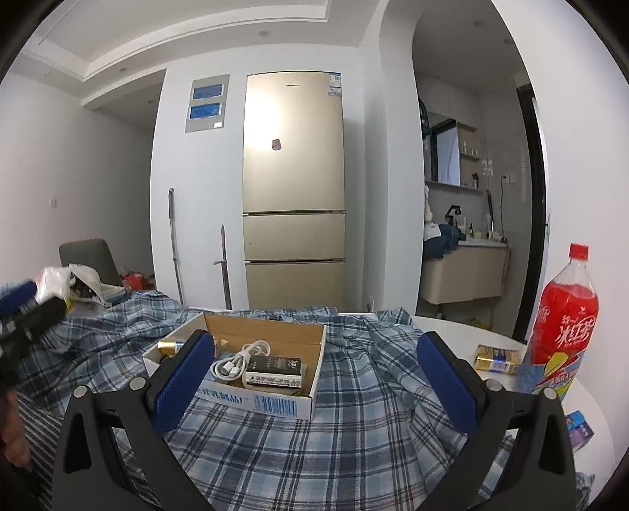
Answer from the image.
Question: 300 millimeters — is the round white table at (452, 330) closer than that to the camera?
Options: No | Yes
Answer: No

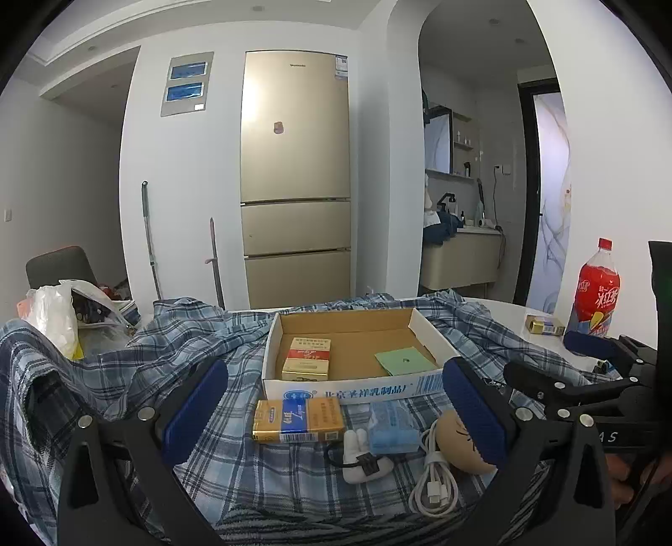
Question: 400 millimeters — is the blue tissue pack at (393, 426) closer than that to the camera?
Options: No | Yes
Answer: Yes

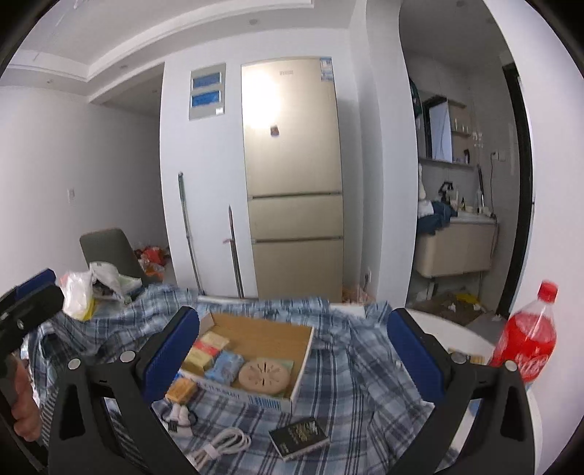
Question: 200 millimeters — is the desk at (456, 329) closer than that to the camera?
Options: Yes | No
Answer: No

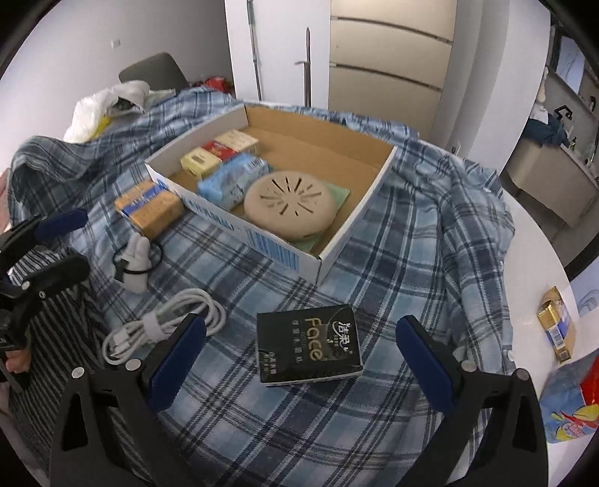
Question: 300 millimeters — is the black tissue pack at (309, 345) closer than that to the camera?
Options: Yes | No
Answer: Yes

